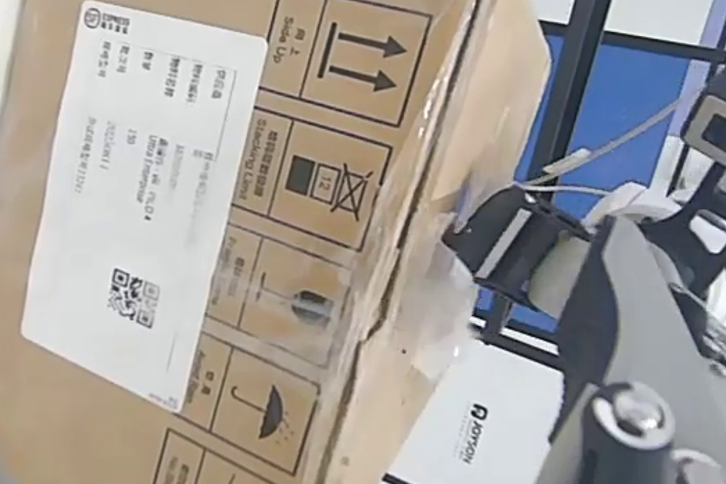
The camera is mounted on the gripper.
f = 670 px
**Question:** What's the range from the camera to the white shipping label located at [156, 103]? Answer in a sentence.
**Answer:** The range from the camera to the white shipping label located at [156, 103] is 21.3 cm.

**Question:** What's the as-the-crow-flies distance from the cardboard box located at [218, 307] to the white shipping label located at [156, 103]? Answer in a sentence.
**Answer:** The real-world distance between the cardboard box located at [218, 307] and the white shipping label located at [156, 103] is approximately 6.8 cm.

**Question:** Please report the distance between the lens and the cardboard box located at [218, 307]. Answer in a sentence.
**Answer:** Measured from the camera, the cardboard box located at [218, 307] is 21.5 cm away.

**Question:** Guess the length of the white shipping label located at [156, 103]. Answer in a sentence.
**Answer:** The longest measurement of the white shipping label located at [156, 103] is around 12.7 cm.

